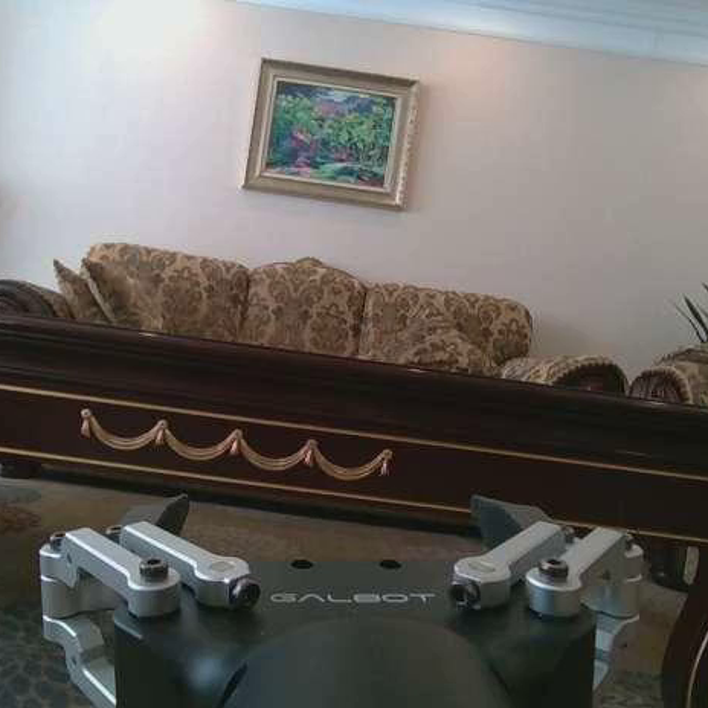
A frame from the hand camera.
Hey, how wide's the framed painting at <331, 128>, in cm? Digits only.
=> 78.2
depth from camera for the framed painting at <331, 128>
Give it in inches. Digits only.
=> 115.8
